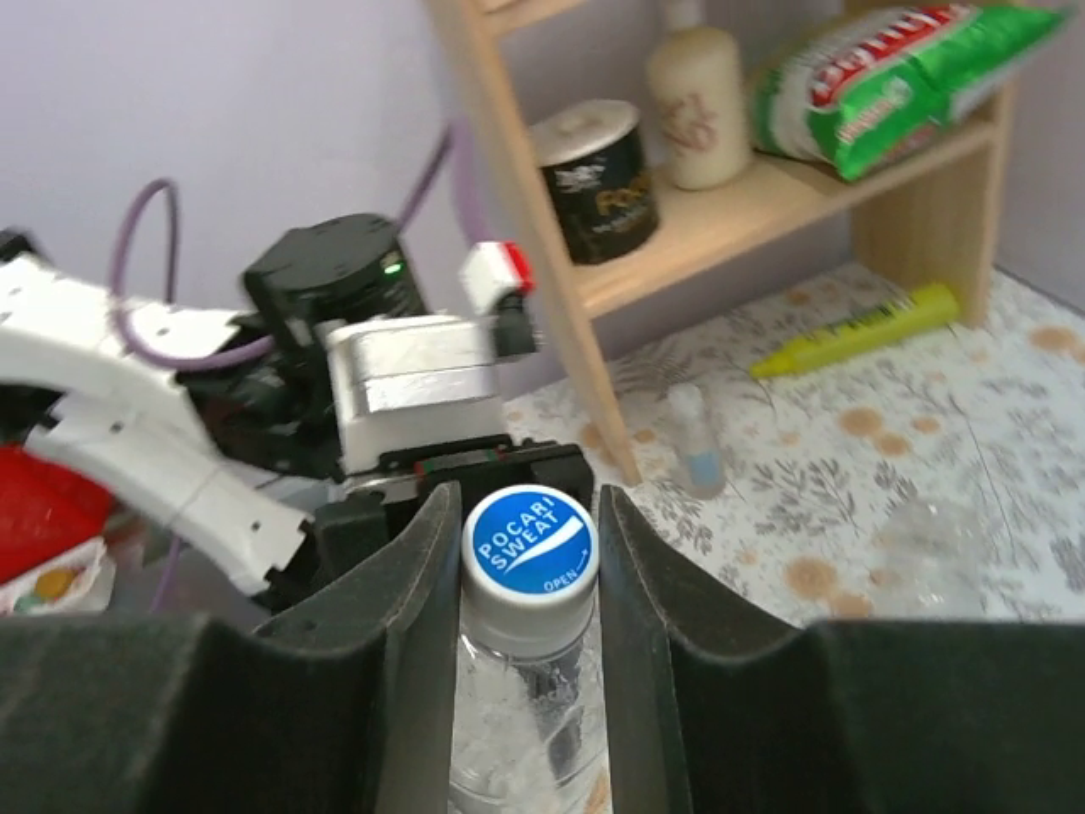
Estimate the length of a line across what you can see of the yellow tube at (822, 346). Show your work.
Real size ≈ 21.4 cm
Opposite edges: (750, 373), (955, 298)
Size in pixels = √((955 - 750)² + (373 - 298)²) = 218 px
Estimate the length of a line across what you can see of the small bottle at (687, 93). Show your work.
Real size ≈ 7.4 cm
Opposite edges: (655, 98), (742, 87)
Size in pixels = √((742 - 655)² + (98 - 87)²) = 88 px
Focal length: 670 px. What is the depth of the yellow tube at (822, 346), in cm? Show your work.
Distance from the camera = focal length · real size / size in pixels = 670 · 21.4 / 218 = 65.8 cm
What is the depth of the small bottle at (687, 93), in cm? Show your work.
Distance from the camera = focal length · real size / size in pixels = 670 · 7.4 / 88 = 56.3 cm
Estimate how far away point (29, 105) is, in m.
0.573
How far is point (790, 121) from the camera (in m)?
0.548
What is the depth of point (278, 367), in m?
0.314
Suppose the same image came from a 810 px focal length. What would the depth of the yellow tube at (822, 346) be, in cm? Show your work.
Distance from the camera = focal length · real size / size in pixels = 810 · 21.4 / 218 = 79.5 cm
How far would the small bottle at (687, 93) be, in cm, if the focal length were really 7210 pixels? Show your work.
Distance from the camera = focal length · real size / size in pixels = 7210 · 7.4 / 88 = 606.3 cm
